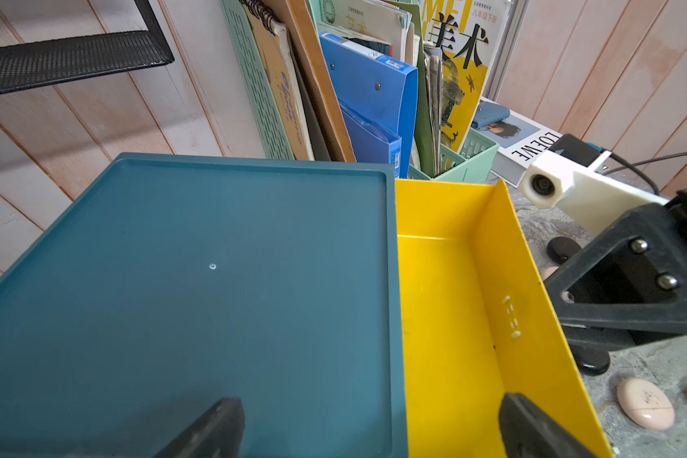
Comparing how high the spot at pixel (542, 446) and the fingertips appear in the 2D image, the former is lower.
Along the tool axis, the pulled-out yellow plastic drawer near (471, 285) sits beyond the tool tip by 4.7 inches.
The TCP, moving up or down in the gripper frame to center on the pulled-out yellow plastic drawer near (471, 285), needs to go 1.3 inches down.
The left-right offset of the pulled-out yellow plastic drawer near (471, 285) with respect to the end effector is 3.1 inches right.
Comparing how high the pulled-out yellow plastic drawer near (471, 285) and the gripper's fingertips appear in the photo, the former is higher.
